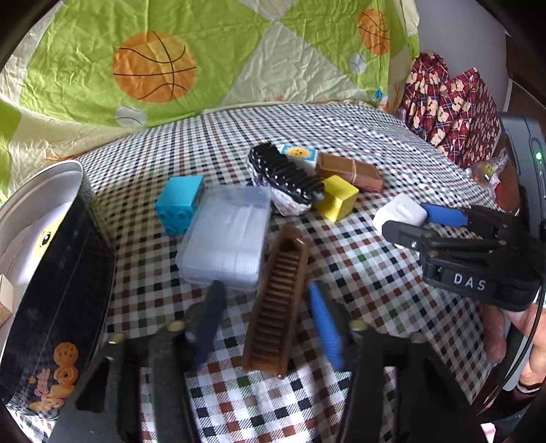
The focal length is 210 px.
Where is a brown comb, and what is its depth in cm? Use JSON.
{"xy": [276, 300], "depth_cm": 11.3}
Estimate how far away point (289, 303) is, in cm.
11.3
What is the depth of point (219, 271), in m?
0.114
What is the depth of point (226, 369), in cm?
9.6
